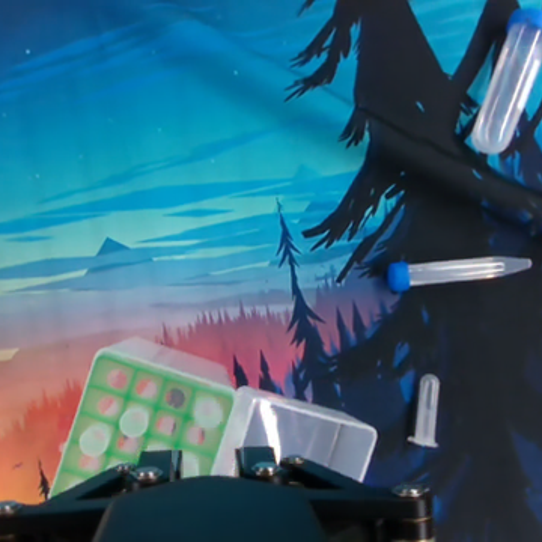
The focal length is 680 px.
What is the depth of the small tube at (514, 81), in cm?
49.0
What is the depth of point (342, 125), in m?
0.511
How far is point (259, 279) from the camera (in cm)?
52.5
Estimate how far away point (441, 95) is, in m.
0.522
